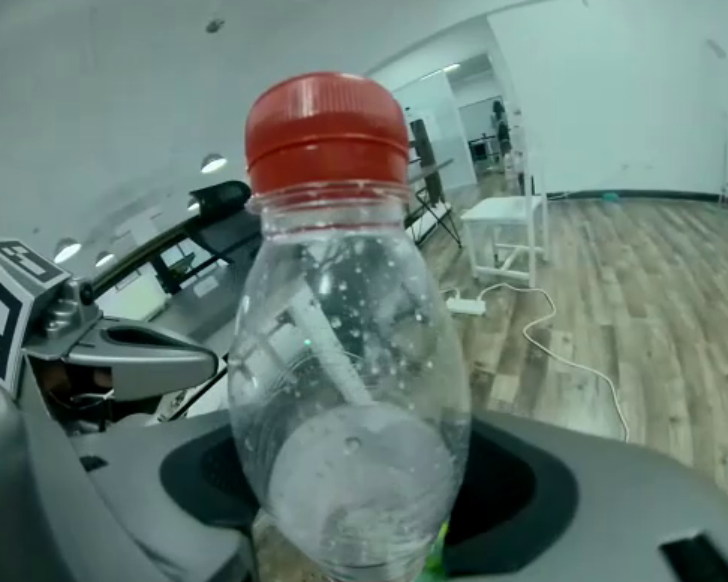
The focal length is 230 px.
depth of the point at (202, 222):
3 ft
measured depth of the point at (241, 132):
12 ft
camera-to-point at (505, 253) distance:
5 ft
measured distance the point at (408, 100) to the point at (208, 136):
12 ft
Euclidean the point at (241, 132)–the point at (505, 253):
16 ft
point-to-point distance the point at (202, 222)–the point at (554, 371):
5 ft
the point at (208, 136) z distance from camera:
11 ft
